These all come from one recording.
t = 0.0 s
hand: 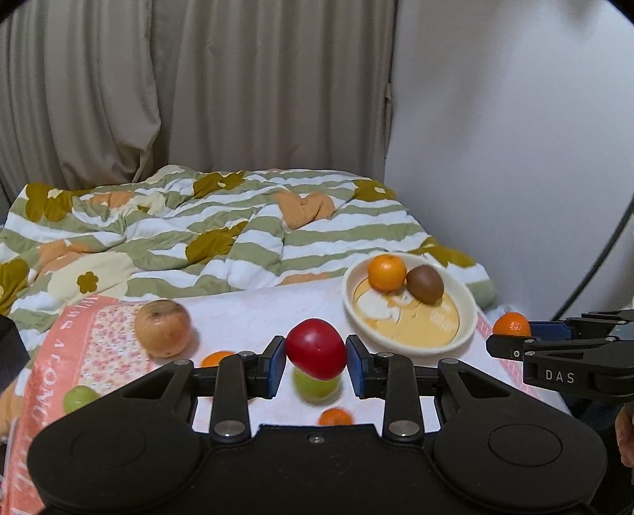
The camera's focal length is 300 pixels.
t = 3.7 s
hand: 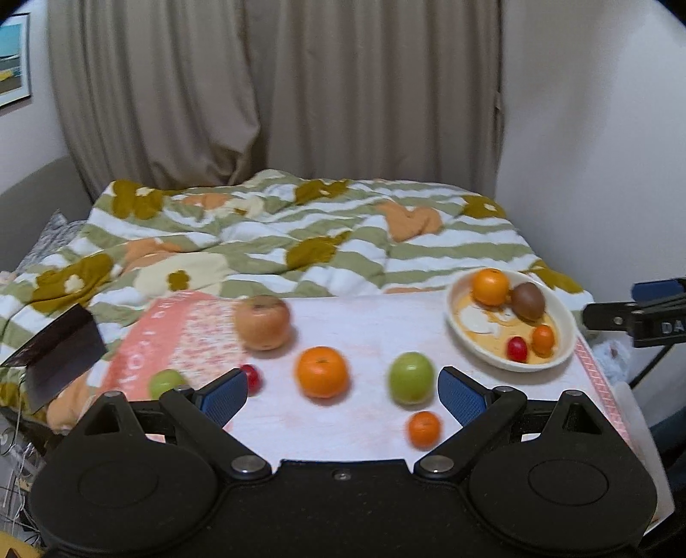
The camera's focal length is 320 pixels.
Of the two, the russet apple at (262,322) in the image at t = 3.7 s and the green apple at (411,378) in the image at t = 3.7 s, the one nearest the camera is the green apple.
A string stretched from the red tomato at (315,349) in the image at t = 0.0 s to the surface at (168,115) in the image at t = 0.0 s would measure 1377 millimeters.
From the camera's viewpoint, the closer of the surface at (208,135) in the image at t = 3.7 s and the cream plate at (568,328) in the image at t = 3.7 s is the cream plate at (568,328) in the image at t = 3.7 s.
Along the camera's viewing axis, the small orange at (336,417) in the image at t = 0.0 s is 256 millimeters out.
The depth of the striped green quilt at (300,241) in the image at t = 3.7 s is 932 millimeters.
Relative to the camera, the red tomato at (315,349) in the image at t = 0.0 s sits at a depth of 140 millimeters.
